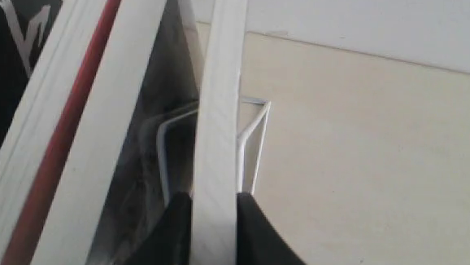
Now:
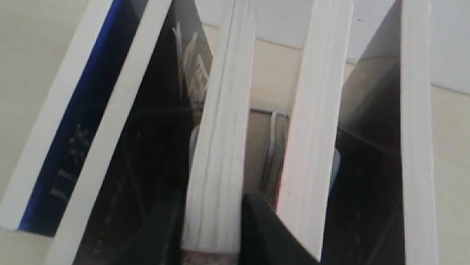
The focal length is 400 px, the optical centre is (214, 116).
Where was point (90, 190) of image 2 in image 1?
out of view
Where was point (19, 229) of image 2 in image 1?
out of view
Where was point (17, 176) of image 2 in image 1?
out of view
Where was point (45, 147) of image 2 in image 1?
out of view
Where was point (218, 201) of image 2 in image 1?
moved
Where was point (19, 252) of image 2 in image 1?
out of view
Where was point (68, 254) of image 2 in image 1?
out of view
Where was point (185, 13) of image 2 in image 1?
out of view
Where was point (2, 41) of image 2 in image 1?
out of view
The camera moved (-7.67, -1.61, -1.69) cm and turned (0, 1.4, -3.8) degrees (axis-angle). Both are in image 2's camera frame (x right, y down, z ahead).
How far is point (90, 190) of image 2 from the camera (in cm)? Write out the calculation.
Same point in image 1: out of view, so can't triangulate
Estimated depth ≈ 15.1 cm
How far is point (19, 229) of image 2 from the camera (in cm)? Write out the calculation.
Same point in image 1: out of view, so can't triangulate
Estimated depth ≈ 15.0 cm
